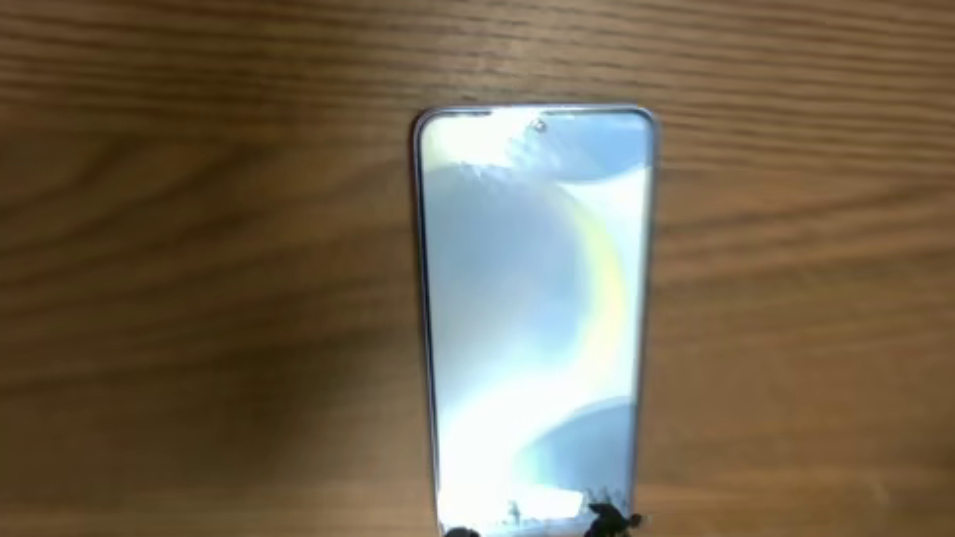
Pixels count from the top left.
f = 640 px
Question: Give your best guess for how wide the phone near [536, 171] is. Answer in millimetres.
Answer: 74 mm

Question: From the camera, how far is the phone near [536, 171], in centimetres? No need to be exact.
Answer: 19 cm

